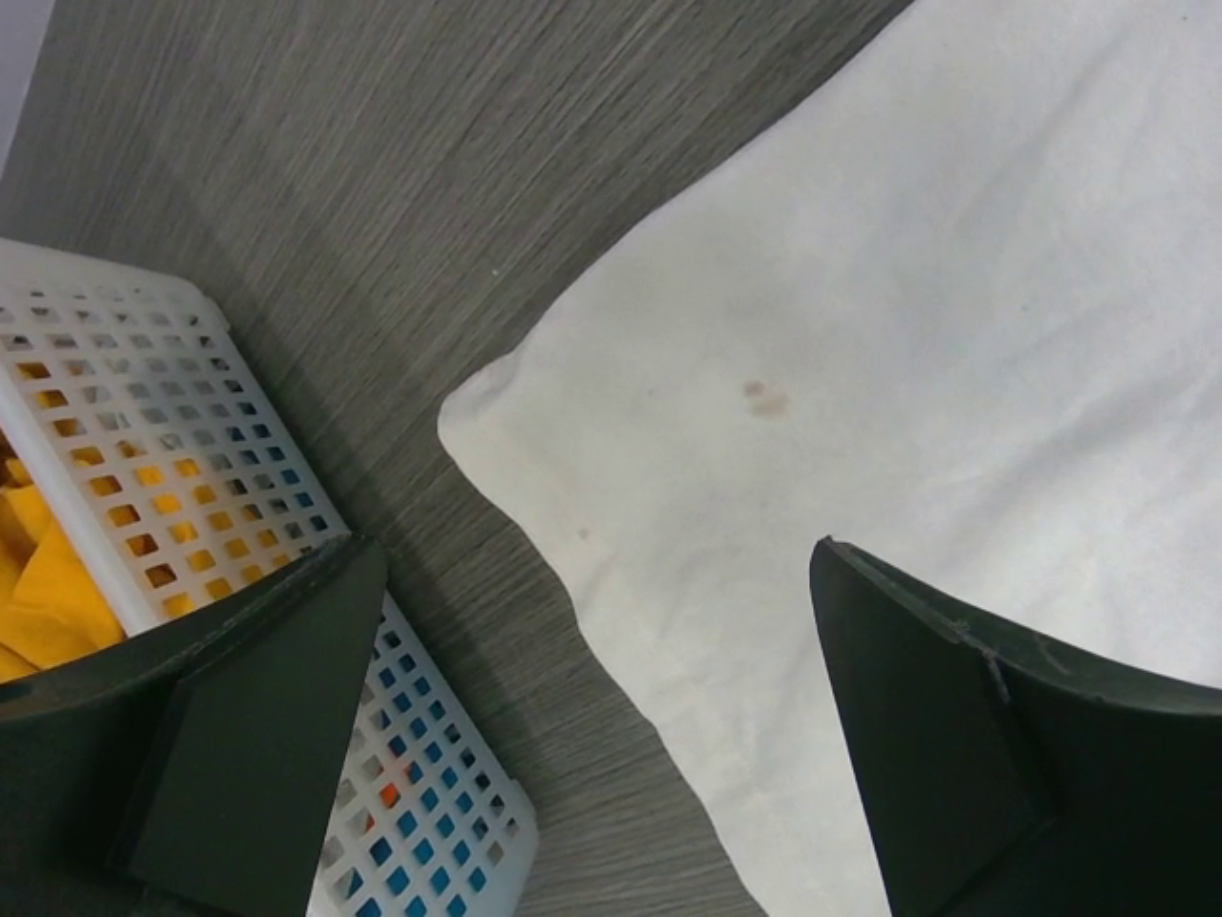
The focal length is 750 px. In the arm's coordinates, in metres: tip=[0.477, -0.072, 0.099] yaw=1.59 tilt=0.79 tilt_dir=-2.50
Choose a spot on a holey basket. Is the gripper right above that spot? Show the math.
Holey basket: pixel (159, 453)
Where the gripper would land: (740, 462)
Offset right in the picture ≈ -0.169 m
Offset up in the picture ≈ -0.004 m
Picture right, in the arm's axes = (cos(yaw), sin(yaw)) = (cos(1.59), sin(1.59)) = (-0.019, 1.000)
Picture up, in the arm's axes = (-sin(yaw), cos(yaw)) = (-1.000, -0.019)
Move = offset right × picture right + offset up × picture up = -0.169 × (-0.019, 1.000) + (-0.004) × (-1.000, -0.019) = (0.007, -0.169) m
Target = tip + move = (0.477, -0.072) + (0.007, -0.169) = (0.484, -0.241) m
Distance to move = √(0.007² + (-0.169)²) = 0.169 m
Lined up (within 0.02 m)? 0.169 ≥ 0.02, so no
